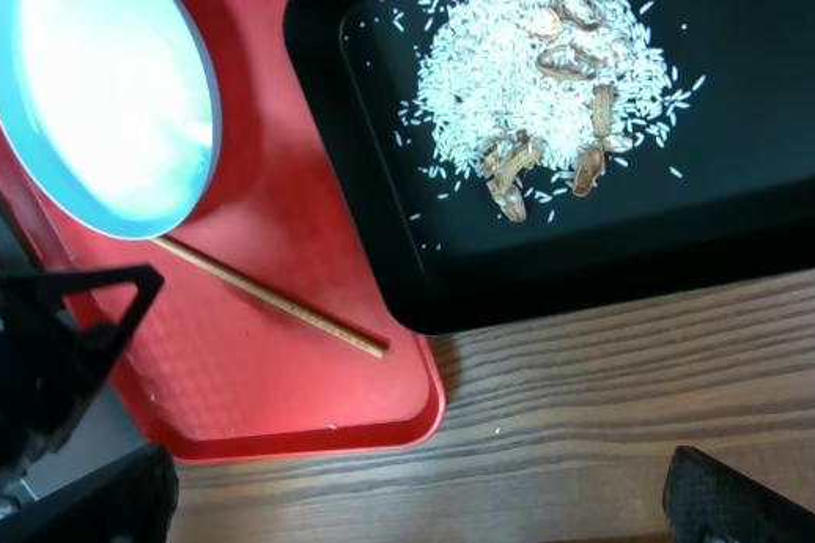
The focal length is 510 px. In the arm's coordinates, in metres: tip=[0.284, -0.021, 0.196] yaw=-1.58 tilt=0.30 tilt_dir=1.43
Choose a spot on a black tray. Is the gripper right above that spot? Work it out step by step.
Black tray: at (796, 151)
Where the gripper would land: (534, 210)
Error right in the picture: about 0.114 m
Error up in the picture: about 0.038 m
Picture right, in the arm's axes = (cos(yaw), sin(yaw)) = (cos(-1.58), sin(-1.58)) = (-0.009, -1.000)
Picture up, in the arm's axes = (-sin(yaw), cos(yaw)) = (1.000, -0.009)
Move = error right * picture right + error up * picture up = 0.114 * (-0.009, -1.000) + 0.038 * (1.000, -0.009) = (0.037, -0.114) m
Target = tip + move = (0.284, -0.021) + (0.037, -0.114) = (0.321, -0.135) m
Distance to move = sqrt(0.037^2 + (-0.114)^2) = 0.120 m
Lined up (within 0.02 m)? 0.120 >= 0.02, so no
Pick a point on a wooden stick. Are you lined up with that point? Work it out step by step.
Wooden stick: at (206, 265)
Where the gripper would land: (534, 210)
Error right in the picture: about -0.224 m
Error up in the picture: about -0.058 m
Picture right, in the arm's axes = (cos(yaw), sin(yaw)) = (cos(-1.58), sin(-1.58)) = (-0.009, -1.000)
Picture up, in the arm's axes = (-sin(yaw), cos(yaw)) = (1.000, -0.009)
Move = error right * picture right + error up * picture up = -0.224 * (-0.009, -1.000) + (-0.058) * (1.000, -0.009) = (-0.056, 0.225) m
Target = tip + move = (0.284, -0.021) + (-0.056, 0.225) = (0.228, 0.204) m
Distance to move = sqrt((-0.056)^2 + 0.225^2) = 0.232 m
Lined up (within 0.02 m)? 0.232 >= 0.02, so no
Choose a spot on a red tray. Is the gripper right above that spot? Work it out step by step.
Red tray: at (244, 386)
Where the gripper would land: (534, 210)
Error right in the picture: about -0.212 m
Error up in the picture: about -0.161 m
Picture right, in the arm's axes = (cos(yaw), sin(yaw)) = (cos(-1.58), sin(-1.58)) = (-0.009, -1.000)
Picture up, in the arm's axes = (-sin(yaw), cos(yaw)) = (1.000, -0.009)
Move = error right * picture right + error up * picture up = -0.212 * (-0.009, -1.000) + (-0.161) * (1.000, -0.009) = (-0.159, 0.213) m
Target = tip + move = (0.284, -0.021) + (-0.159, 0.213) = (0.125, 0.192) m
Distance to move = sqrt((-0.159)^2 + 0.213^2) = 0.266 m
Lined up (within 0.02 m)? 0.266 >= 0.02, so no
